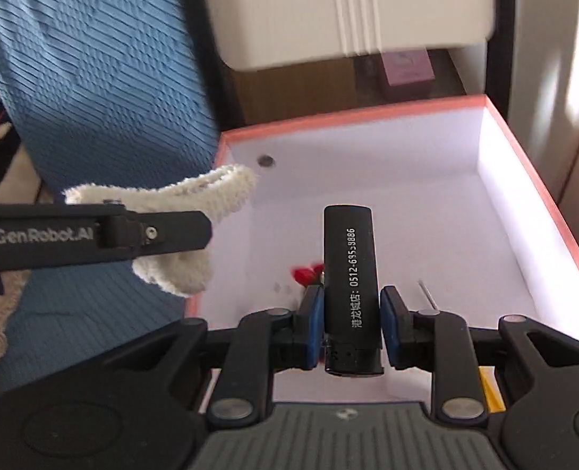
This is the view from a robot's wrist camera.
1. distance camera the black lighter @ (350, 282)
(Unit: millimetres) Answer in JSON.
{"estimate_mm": 136}
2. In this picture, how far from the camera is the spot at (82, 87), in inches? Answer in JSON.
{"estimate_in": 17.0}
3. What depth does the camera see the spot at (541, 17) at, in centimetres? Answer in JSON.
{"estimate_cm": 38.8}
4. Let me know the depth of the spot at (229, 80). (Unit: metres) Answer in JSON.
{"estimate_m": 0.388}
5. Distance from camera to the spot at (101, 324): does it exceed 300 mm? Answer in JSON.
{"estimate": true}
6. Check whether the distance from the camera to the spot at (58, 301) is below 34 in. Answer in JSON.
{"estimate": true}
